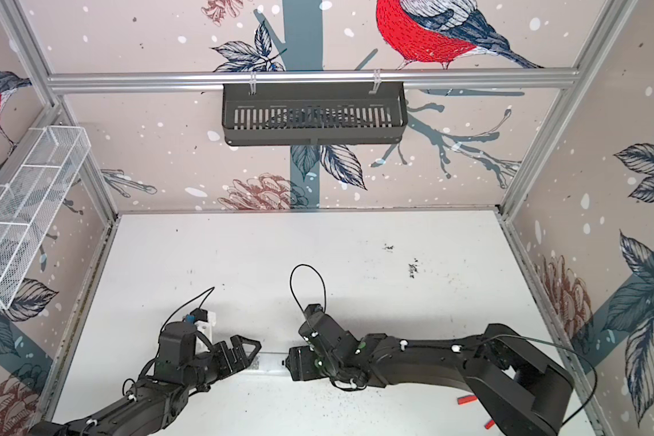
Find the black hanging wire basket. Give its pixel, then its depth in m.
(253, 117), 0.970 m
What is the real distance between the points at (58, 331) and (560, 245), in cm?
129.8
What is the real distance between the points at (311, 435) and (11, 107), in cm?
92.8
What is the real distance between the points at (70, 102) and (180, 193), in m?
0.370
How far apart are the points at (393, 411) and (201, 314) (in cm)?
44.6
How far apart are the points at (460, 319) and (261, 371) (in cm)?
50.1
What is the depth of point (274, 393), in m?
0.896
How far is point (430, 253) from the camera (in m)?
1.150
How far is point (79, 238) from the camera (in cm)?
120.5
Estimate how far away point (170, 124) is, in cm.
109.2
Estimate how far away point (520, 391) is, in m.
0.480
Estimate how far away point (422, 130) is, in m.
1.099
